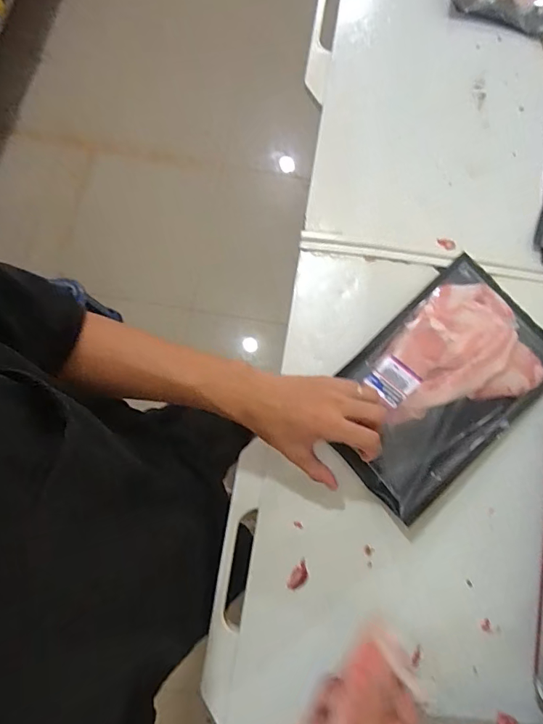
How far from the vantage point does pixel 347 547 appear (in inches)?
19.81

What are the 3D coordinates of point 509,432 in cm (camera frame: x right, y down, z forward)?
(28.9, 8.5, 49.9)

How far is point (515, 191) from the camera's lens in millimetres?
570

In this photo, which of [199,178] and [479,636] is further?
[199,178]

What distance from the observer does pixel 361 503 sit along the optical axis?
1.669ft

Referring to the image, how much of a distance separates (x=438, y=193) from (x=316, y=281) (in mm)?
211

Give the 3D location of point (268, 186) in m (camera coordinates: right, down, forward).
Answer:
(0.002, -0.791, 2.016)

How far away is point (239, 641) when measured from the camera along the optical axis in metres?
0.508

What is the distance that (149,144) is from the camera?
1.996m

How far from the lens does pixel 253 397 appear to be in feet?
1.455

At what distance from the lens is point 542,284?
53.8cm

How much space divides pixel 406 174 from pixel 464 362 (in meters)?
0.279

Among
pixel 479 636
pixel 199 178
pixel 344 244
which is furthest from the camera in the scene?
pixel 199 178

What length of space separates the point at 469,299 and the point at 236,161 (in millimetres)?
1659

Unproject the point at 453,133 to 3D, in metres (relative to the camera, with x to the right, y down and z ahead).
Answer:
(0.263, -0.330, 0.602)

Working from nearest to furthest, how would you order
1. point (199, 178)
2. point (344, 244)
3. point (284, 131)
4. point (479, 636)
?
1. point (479, 636)
2. point (344, 244)
3. point (284, 131)
4. point (199, 178)

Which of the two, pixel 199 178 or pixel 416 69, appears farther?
pixel 199 178

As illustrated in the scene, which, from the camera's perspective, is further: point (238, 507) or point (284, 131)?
point (284, 131)

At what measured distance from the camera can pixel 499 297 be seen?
534 mm

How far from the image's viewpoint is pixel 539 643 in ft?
1.439

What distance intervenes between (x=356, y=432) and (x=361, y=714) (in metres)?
0.224

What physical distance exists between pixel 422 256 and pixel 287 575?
0.427 metres

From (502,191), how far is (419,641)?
1.913 feet
